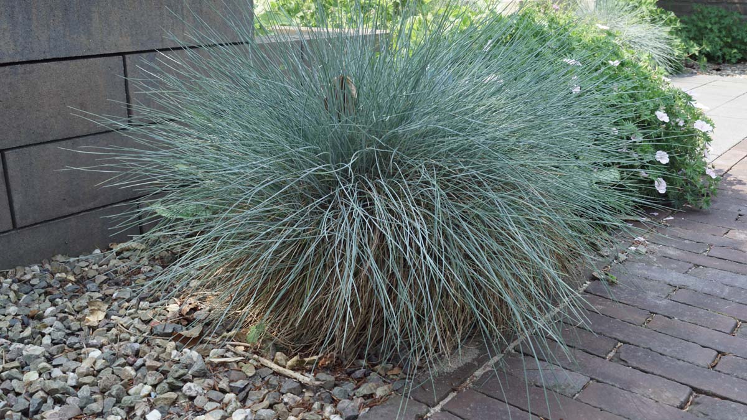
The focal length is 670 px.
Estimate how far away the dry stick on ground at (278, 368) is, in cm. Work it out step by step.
Edge pixels: (226, 345), (319, 385)
Actual span ≈ 35.6 cm
Span in the image = sqrt((319 - 226)^2 + (385 - 345)^2) = 101 px
Depth = focal length * actual span / span in the image = 670 * 35.6 / 101 = 236.2 cm
